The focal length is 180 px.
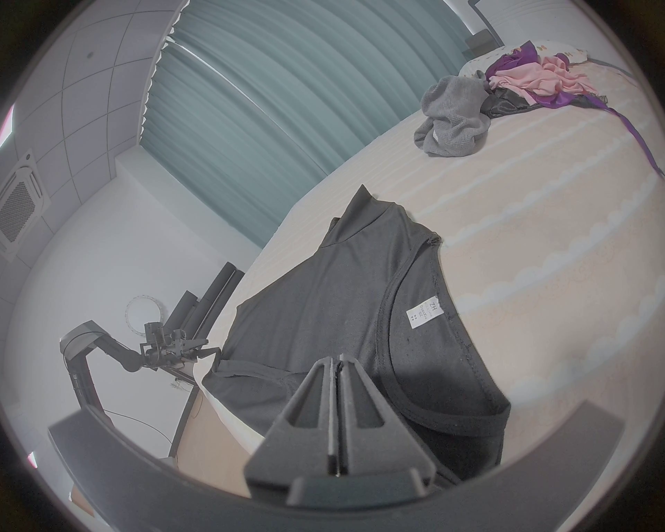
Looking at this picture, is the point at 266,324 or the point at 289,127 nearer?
the point at 266,324

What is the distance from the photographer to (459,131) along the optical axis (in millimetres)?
214

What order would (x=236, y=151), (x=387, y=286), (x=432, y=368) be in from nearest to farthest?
(x=432, y=368), (x=387, y=286), (x=236, y=151)

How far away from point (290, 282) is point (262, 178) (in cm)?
184.5

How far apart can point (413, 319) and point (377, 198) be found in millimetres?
293

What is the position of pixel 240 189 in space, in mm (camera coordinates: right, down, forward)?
(-1132, -937, 1961)

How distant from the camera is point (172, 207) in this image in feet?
6.020

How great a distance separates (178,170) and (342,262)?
286.8 centimetres

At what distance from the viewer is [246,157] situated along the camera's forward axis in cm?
162.3

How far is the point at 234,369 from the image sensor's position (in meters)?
0.309

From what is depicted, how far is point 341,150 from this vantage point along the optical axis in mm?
1398

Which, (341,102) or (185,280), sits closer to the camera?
(341,102)

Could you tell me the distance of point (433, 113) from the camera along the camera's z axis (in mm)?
252

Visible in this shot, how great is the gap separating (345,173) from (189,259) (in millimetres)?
2228

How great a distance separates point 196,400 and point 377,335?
2746 millimetres

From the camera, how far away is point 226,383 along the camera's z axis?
31.2 centimetres

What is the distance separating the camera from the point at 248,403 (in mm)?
224

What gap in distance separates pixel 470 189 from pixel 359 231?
18.6cm

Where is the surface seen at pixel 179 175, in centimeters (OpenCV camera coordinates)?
(-210.5, -124.8, 182.9)

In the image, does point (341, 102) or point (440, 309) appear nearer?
point (440, 309)

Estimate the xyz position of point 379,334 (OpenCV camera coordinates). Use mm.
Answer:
(45, 66, 162)

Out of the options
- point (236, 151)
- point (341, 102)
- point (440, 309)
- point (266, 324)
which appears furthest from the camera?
point (236, 151)

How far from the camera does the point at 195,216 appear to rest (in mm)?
2050
